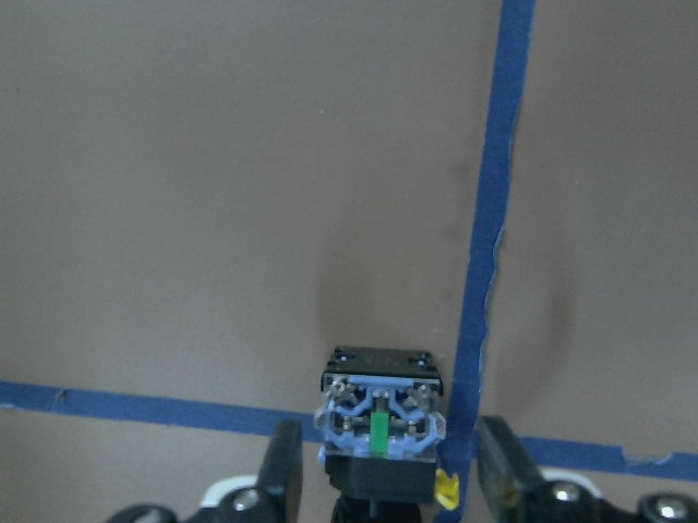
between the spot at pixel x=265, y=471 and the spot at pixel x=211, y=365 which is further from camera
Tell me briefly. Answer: The spot at pixel x=211, y=365, I'd say.
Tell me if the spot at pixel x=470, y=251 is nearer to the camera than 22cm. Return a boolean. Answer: True
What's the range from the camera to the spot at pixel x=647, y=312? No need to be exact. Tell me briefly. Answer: Approximately 16cm.
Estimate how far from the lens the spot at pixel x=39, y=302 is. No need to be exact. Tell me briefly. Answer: It's roughly 17cm from the lens.
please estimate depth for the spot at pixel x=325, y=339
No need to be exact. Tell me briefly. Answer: Estimated at 17cm.
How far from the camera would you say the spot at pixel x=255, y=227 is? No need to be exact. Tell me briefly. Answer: Its depth is about 17cm.
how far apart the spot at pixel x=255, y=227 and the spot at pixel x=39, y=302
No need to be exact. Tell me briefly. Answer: They're about 8cm apart.
